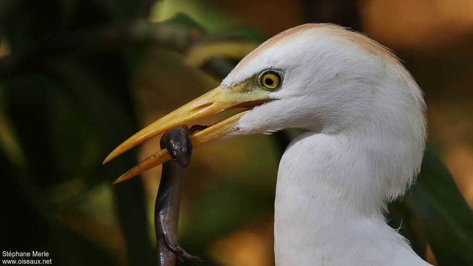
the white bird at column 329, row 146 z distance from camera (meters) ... 0.297
